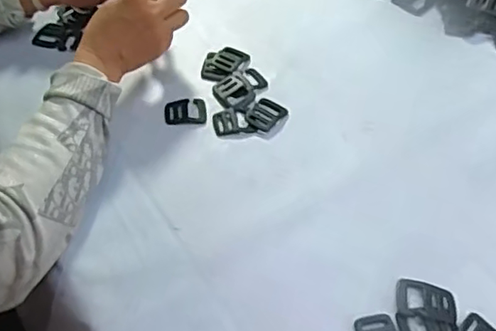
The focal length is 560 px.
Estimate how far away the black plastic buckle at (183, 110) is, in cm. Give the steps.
Edge pixels: (164, 112), (206, 112)
Physical span ≈ 4.5 cm
Span in the image = 206 − 164 = 42 px
Distance = focal length × physical span ÷ span in the image = 560 × 4.5 ÷ 42 = 60.0 cm
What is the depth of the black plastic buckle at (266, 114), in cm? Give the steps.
Edge pixels: (279, 104), (253, 130)
Physical span ≈ 3.9 cm
Span in the image = √((279 − 253)² + (130 − 104)²) = 37 px
Distance = focal length × physical span ÷ span in the image = 560 × 3.9 ÷ 37 = 59.0 cm
